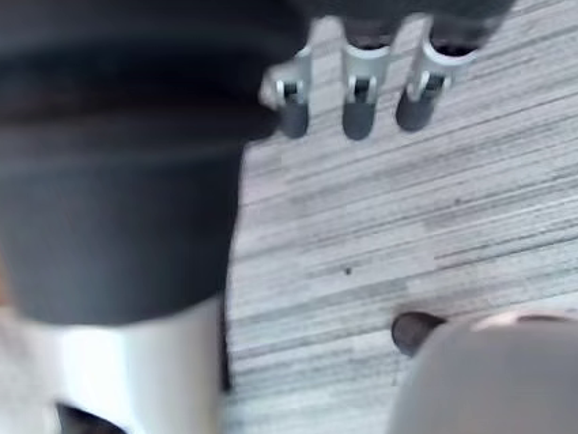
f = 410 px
Of the two, pixel 362,214 and pixel 289,27, which one is farther back? Answer: pixel 362,214
Depth comparison between pixel 562,362 and pixel 17,276: which is farther? Answer: Pixel 562,362.
Depth estimate for pixel 473,314, please. Answer: About 20.6 in from the camera.
How far does pixel 21,297 lie from the point of view of this shot? Answer: Pixel 21,297 sits about 2.6 in away.
